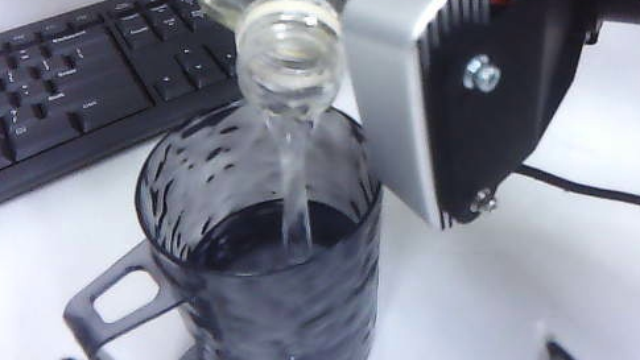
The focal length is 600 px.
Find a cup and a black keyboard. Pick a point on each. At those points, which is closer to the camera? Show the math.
Cup: at (283, 331), depth ≈ 18.7 cm
Black keyboard: at (42, 98), depth ≈ 33.0 cm
Comparison: 18.7 < 33.0
Closer: cup
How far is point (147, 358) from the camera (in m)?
0.245
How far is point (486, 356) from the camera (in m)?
0.244
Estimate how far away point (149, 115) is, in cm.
32.4
